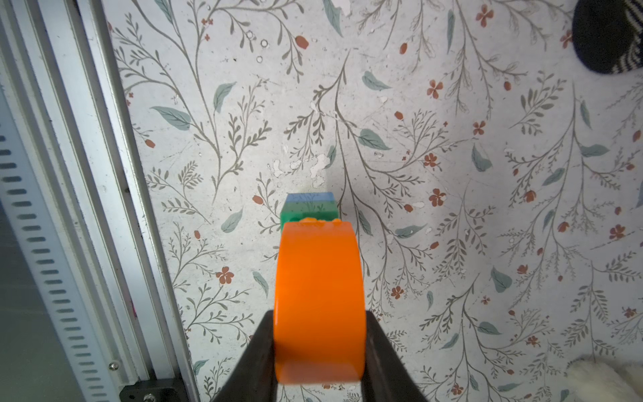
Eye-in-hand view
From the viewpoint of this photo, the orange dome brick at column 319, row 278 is 8.0 centimeters away.
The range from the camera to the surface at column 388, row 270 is 24.2 centimeters.
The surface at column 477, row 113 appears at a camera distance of 20.5 centimeters.
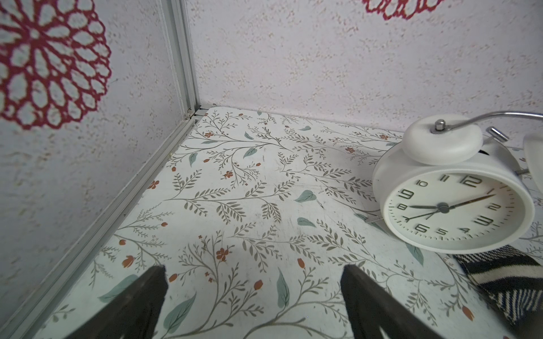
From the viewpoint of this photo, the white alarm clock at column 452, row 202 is 17.4 centimeters away.
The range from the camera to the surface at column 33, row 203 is 20.1 centimeters.
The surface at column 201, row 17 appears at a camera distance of 36.2 centimeters.
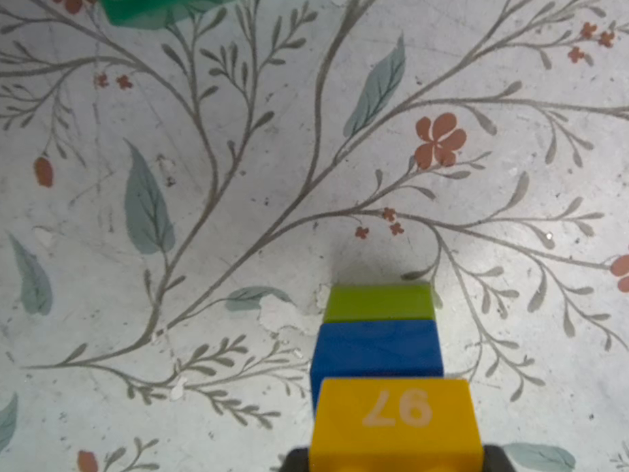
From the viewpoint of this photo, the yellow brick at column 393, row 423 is 8.6 centimeters away.
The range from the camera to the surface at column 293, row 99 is 12.6 centimeters.
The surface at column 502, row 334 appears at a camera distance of 13.6 centimeters.
